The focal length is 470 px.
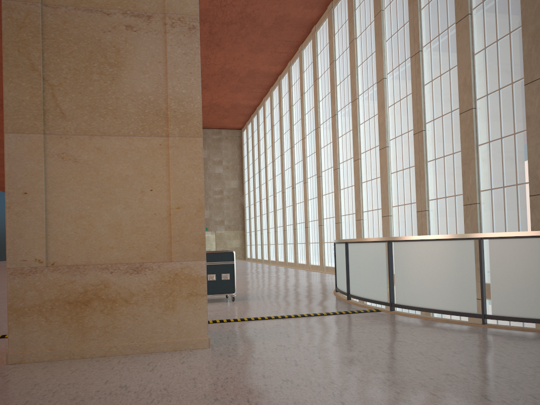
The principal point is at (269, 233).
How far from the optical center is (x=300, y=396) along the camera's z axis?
5124mm

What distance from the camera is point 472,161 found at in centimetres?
1721

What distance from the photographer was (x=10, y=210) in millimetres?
7127

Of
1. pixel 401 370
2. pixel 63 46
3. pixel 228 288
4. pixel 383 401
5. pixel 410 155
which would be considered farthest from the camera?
pixel 410 155

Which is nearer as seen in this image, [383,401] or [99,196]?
[383,401]

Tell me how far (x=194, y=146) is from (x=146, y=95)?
3.69 feet

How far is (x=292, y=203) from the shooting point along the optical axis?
40123 mm

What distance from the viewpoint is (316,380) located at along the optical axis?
5718 millimetres

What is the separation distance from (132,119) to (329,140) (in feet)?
82.8

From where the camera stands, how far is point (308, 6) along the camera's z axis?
3087cm

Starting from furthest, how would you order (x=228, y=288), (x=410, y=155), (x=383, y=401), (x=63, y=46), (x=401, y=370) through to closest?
(x=410, y=155) > (x=228, y=288) > (x=63, y=46) > (x=401, y=370) > (x=383, y=401)

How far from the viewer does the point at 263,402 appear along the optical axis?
197 inches

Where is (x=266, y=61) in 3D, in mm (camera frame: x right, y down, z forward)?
(-338, -14661, 39857)

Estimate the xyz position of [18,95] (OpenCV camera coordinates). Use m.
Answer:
(-3.88, -2.13, 7.21)

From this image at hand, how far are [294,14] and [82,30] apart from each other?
2743 centimetres

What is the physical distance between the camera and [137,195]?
24.9 ft

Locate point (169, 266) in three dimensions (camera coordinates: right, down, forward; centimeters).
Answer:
(-166, 54, 765)

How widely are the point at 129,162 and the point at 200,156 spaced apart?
1.15 meters

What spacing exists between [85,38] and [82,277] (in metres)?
3.82

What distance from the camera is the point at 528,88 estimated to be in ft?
47.7

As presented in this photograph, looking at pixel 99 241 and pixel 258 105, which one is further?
pixel 258 105

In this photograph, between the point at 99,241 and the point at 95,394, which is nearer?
the point at 95,394

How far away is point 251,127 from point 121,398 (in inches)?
2094
